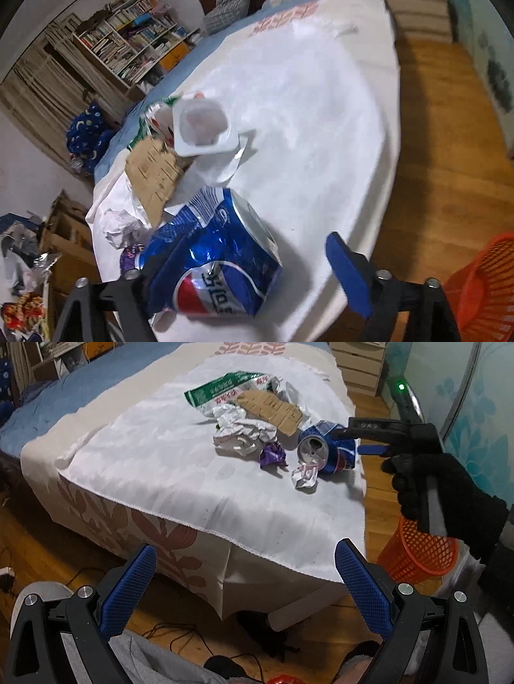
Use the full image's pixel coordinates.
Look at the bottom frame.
**Question:** Of the green-and-white wrapper near (x=214, y=390) and the purple wrapper near (x=272, y=456), which lies nearer to the camera?
**Answer:** purple wrapper

**Question:** Which is the more faraway one, the white cloth near (x=157, y=454) or the small paper ball near (x=303, y=478)?
**Answer:** white cloth

**Question:** The purple wrapper near (x=272, y=456) width? Answer in mm. Leave out the unit.
**Answer:** 39

**Question:** What is the true 3D distance from the crushed Pepsi can near (x=328, y=448) to the white cloth near (x=157, y=454)? Answer in mm. Leave out the unit.
**Answer:** 266

**Question:** distance from camera to the crushed Pepsi can near (x=328, y=448)? Answer in mm. Leave out the unit.
**Answer:** 302

